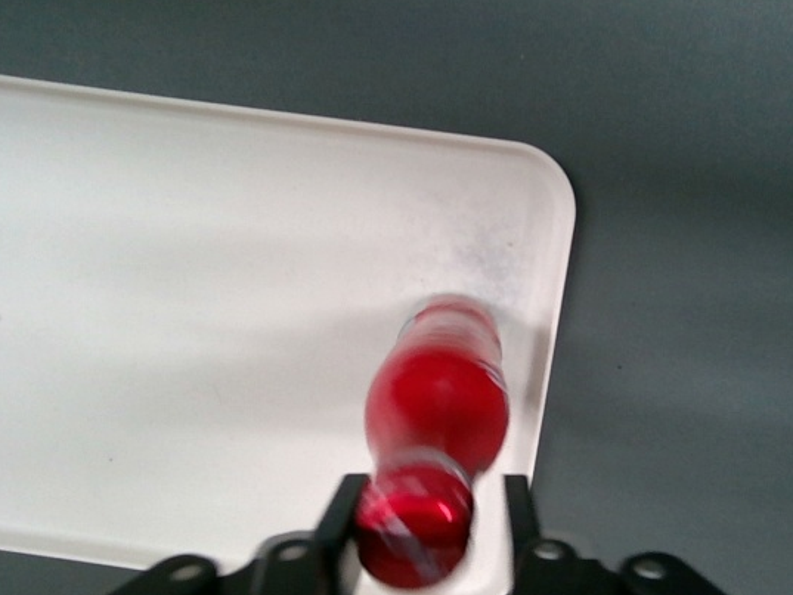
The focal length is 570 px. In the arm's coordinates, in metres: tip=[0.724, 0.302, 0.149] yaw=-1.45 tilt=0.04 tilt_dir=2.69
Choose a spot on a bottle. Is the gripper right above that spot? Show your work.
Bottle: pixel (437, 399)
Spot straight below the gripper: (427, 506)
Offset right in the picture ≈ 0.002 m
Offset up in the picture ≈ 0.022 m
Picture right, in the arm's axes = (cos(yaw), sin(yaw)) = (cos(-1.45), sin(-1.45)) = (0.121, -0.993)
Picture up, in the arm's axes = (-sin(yaw), cos(yaw)) = (0.993, 0.121)
Move = offset right × picture right + offset up × picture up = 0.002 × (0.121, -0.993) + 0.022 × (0.993, 0.121) = (0.022, 0.001) m
Target = tip + move = (0.724, 0.302) + (0.022, 0.001) = (0.746, 0.303) m
Length of the move = √(0.022² + 0.001²) = 0.022 m
Lined up (within 0.02 m)? 0.022 ≥ 0.02, so no
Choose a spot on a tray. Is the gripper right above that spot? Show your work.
Tray: pixel (208, 272)
Spot straight below the gripper: (427, 506)
Offset right in the picture ≈ -0.132 m
Offset up in the picture ≈ 0.050 m
Picture right, in the arm's axes = (cos(yaw), sin(yaw)) = (cos(-1.45), sin(-1.45)) = (0.121, -0.993)
Picture up, in the arm's axes = (-sin(yaw), cos(yaw)) = (0.993, 0.121)
Move = offset right × picture right + offset up × picture up = -0.132 × (0.121, -0.993) + 0.050 × (0.993, 0.121) = (0.034, 0.137) m
Target = tip + move = (0.724, 0.302) + (0.034, 0.137) = (0.758, 0.439) m
Length of the move = √(0.034² + 0.137²) = 0.141 m
Lined up (within 0.02 m)? 0.141 ≥ 0.02, so no
